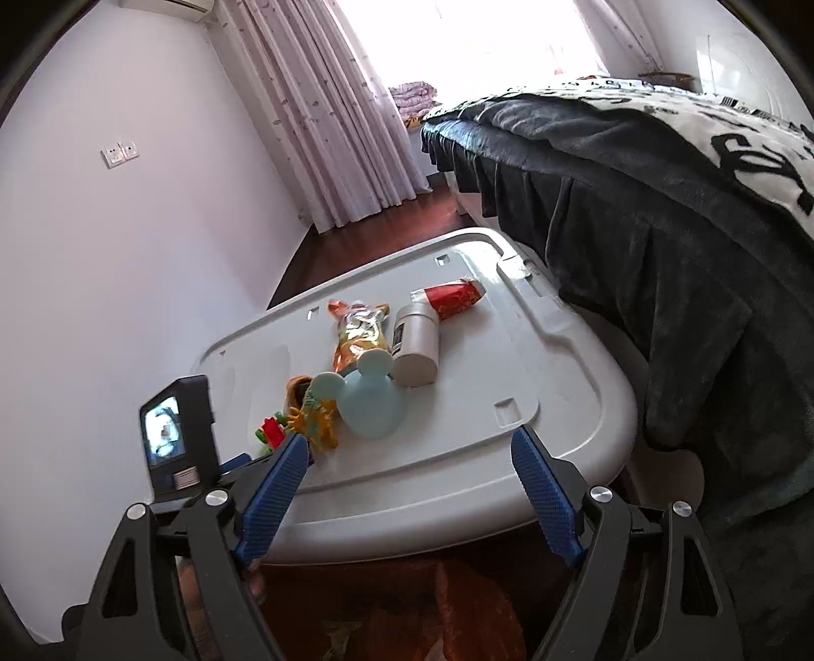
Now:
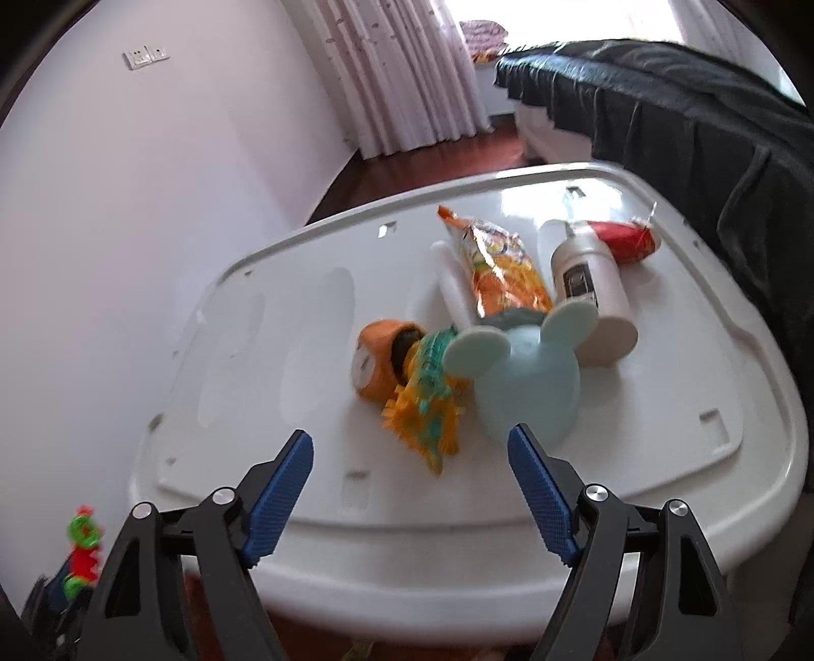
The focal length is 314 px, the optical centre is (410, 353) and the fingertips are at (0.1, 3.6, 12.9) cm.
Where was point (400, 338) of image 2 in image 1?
[299, 385]
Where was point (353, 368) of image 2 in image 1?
[285, 405]
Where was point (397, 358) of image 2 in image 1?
[298, 396]
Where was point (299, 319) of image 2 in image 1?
[257, 382]
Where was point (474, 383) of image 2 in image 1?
[336, 403]
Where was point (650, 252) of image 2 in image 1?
[477, 299]
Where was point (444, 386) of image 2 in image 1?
[318, 406]
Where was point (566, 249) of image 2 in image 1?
[398, 315]
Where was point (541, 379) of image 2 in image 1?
[363, 397]
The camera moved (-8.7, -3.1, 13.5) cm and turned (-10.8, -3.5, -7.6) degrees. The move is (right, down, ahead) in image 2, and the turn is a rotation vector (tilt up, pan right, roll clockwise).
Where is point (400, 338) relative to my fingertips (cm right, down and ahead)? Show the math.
In image 1: (299, 385)
Lens distortion: too large to triangulate
Depth by eye ~ 17.8 cm
Right of the camera = (x - centre x) * depth / focal length = (400 - 410) * 17.8 / 314 = -0.6 cm
Down from the camera = (y - centre y) * depth / focal length = (338 - 353) * 17.8 / 314 = -0.9 cm
Offset = (right, down, depth) - fingertips = (-0.6, -0.9, 17.8) - (0.1, 3.6, 12.9) = (-0.7, -4.5, 4.9) cm
Is that point where the fingertips would close? no
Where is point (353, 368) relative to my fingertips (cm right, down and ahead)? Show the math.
In image 1: (285, 405)
Lens distortion: too large to triangulate
Depth by eye ~ 20.5 cm
Right of the camera = (x - centre x) * depth / focal length = (353 - 410) * 20.5 / 314 = -3.7 cm
Down from the camera = (y - centre y) * depth / focal length = (368 - 353) * 20.5 / 314 = 1.0 cm
Offset = (right, down, depth) - fingertips = (-3.7, 1.0, 20.5) - (0.1, 3.6, 12.9) = (-3.8, -2.6, 7.6) cm
Is that point where the fingertips would close? no
